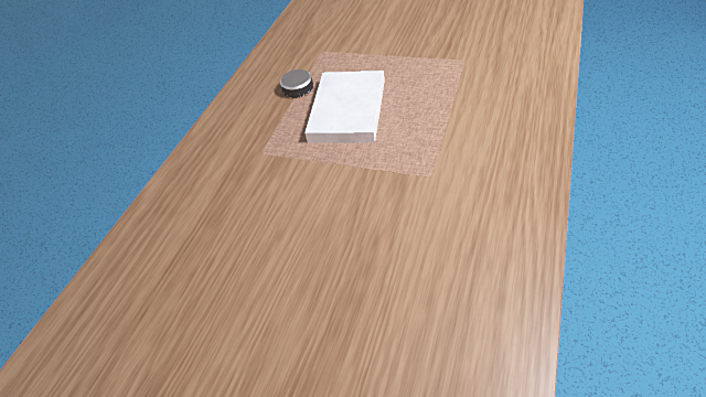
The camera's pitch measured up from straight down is 41 deg.
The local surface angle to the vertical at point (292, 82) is 88 deg.
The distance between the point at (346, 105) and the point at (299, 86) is 6.2 inches.
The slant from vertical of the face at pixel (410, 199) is 90 deg.
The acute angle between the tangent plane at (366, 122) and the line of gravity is 90 deg.
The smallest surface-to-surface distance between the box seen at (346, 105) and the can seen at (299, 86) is 1.0 inches.
